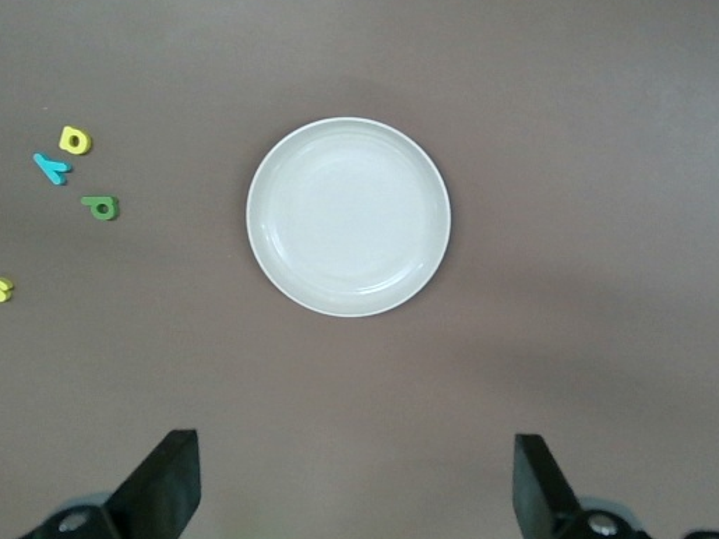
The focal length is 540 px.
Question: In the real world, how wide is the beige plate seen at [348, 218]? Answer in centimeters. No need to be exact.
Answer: ~20 centimeters.

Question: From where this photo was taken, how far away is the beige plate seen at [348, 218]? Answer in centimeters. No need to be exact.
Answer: ~55 centimeters.

